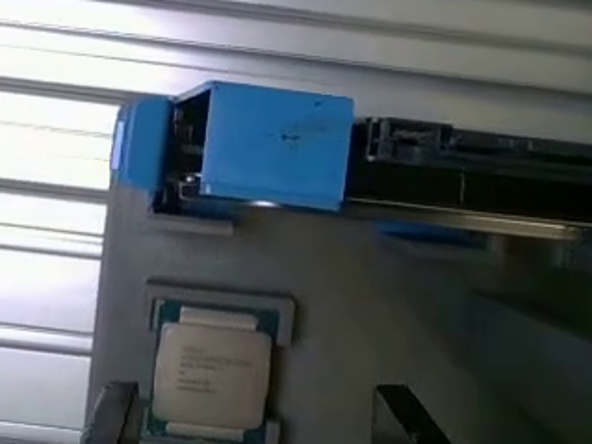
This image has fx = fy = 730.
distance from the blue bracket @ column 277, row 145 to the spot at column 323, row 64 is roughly 7 inches
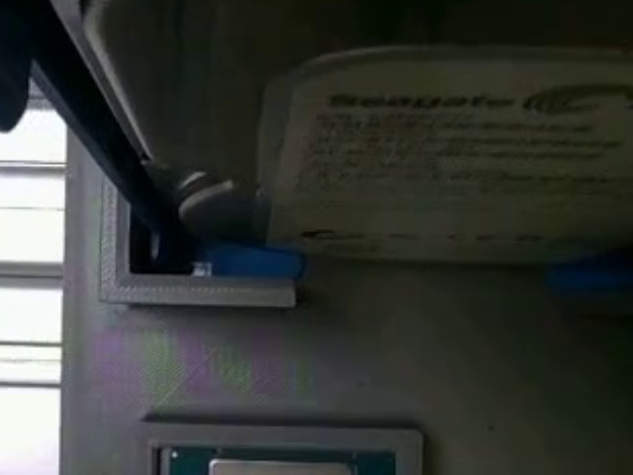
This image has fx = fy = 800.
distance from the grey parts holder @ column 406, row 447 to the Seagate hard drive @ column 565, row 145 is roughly 4 inches
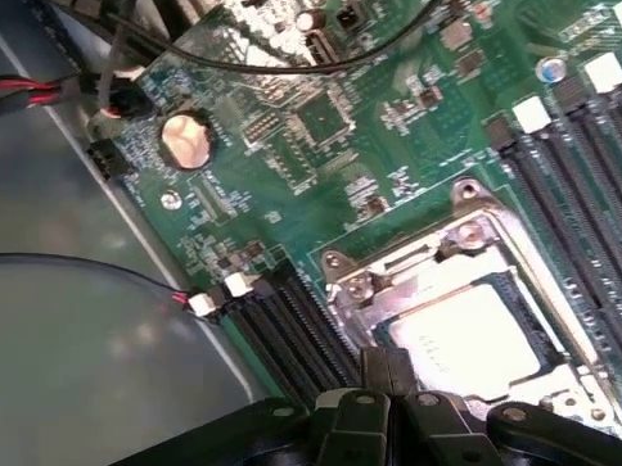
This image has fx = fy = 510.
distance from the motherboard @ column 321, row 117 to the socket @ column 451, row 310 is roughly 3 inches
